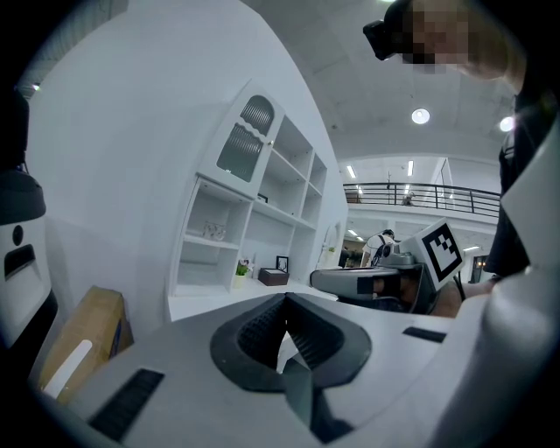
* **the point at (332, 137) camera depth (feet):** 15.6
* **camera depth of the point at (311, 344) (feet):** 0.2
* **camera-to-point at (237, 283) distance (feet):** 2.3
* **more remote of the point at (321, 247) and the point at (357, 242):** point at (357, 242)
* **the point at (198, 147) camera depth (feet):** 1.4
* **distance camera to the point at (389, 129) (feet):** 11.1
